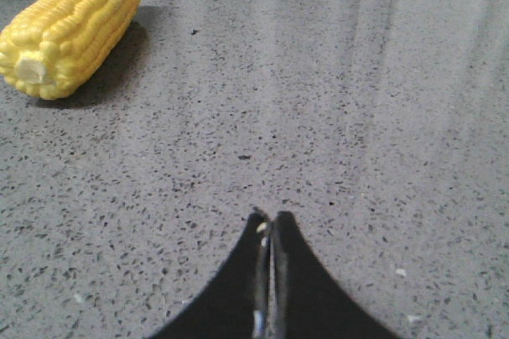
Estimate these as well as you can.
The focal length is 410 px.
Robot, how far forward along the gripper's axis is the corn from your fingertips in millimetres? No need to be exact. about 132 mm
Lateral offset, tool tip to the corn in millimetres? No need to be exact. 107 mm to the left
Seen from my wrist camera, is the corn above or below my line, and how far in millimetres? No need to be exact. 42 mm up
